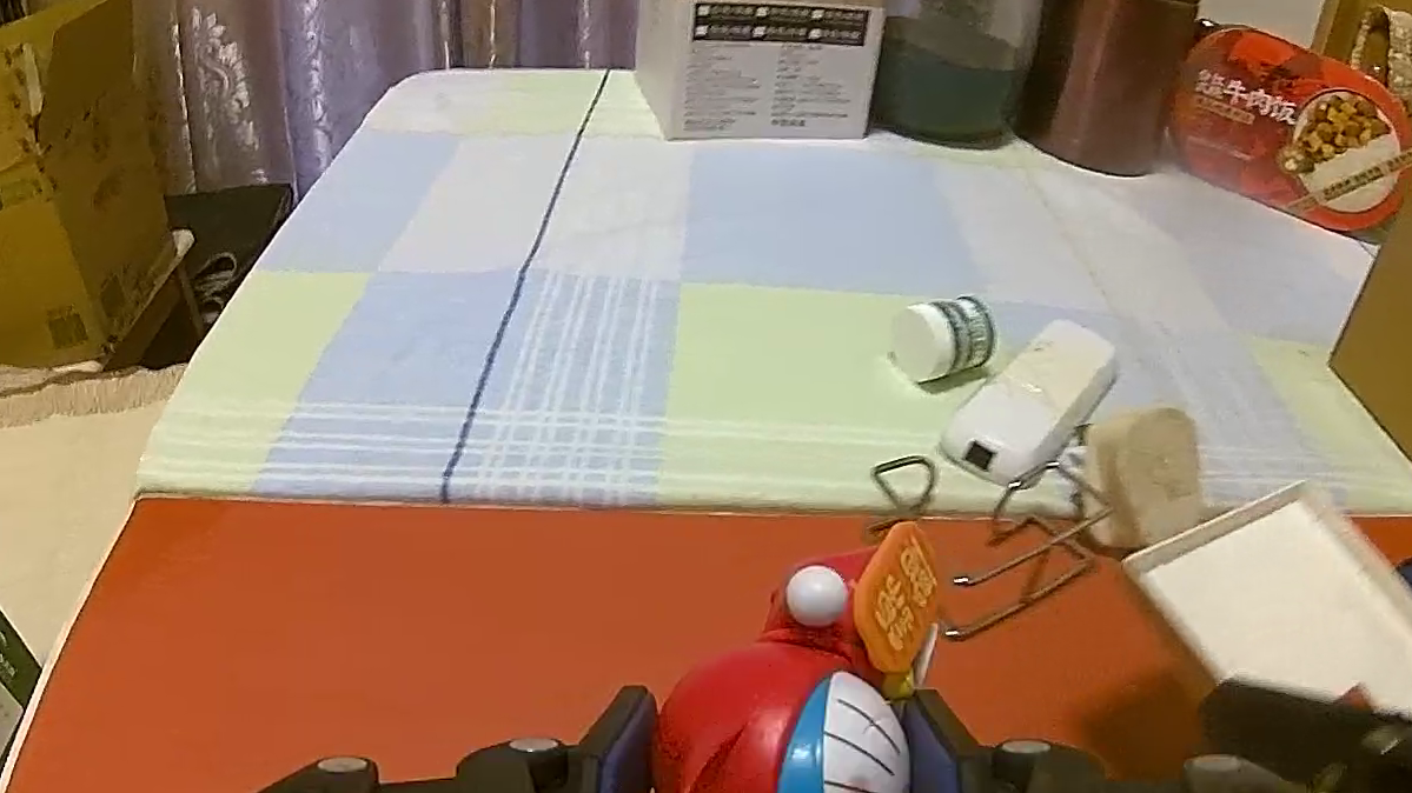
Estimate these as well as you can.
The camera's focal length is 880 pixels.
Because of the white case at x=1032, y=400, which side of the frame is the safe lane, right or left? Left.
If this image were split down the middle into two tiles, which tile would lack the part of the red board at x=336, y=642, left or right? Right.
